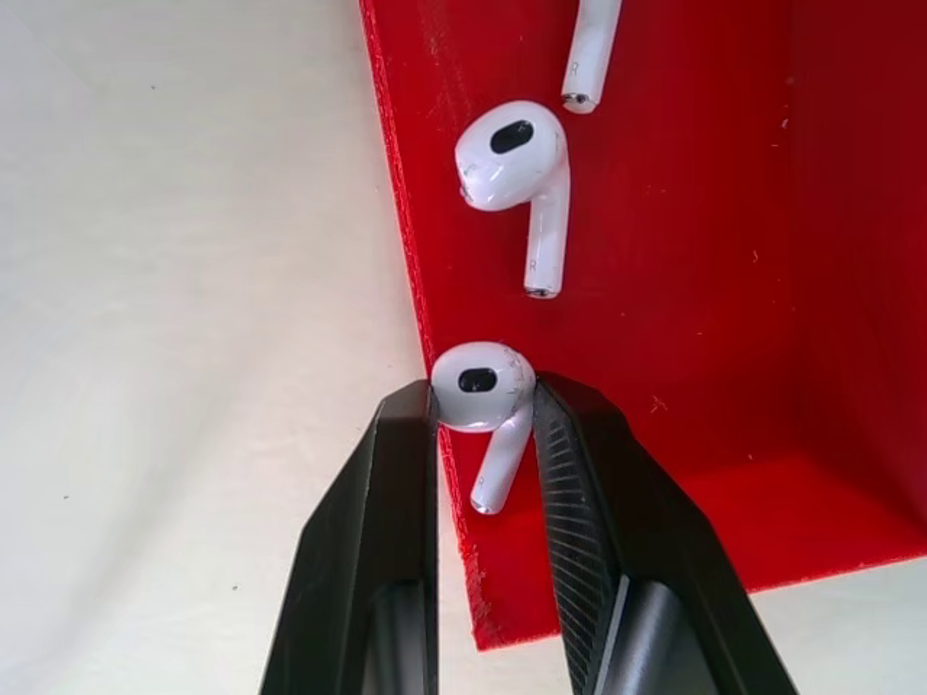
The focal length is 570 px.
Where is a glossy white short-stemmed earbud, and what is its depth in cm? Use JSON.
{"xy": [510, 155], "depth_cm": 9.8}
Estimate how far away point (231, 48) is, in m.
0.12
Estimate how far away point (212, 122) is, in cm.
12.0
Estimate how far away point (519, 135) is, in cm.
9.7
